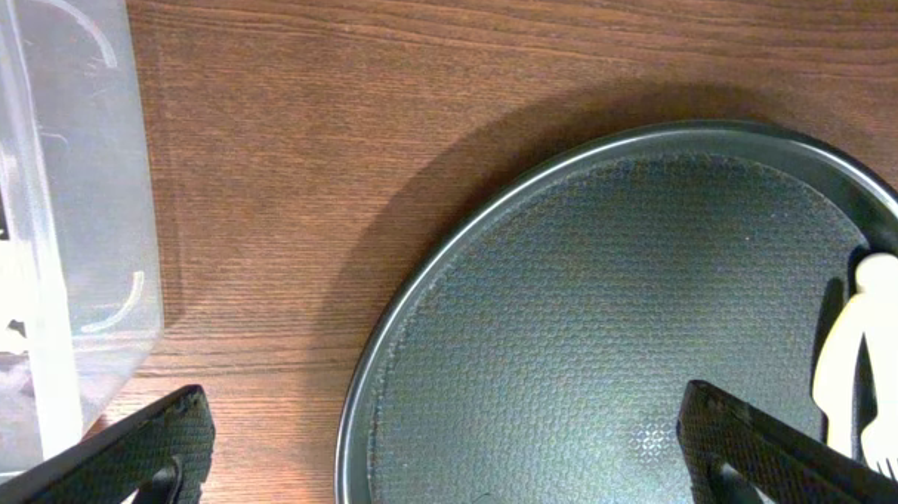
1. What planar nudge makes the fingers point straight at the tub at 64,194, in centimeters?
left 15.5; up 0.4
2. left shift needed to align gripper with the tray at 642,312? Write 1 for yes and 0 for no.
0
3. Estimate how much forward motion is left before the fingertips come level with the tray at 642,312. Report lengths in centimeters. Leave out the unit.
15.1
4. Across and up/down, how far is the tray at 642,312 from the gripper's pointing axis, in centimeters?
right 10.8; down 8.2
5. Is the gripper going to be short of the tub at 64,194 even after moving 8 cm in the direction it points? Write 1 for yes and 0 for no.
1
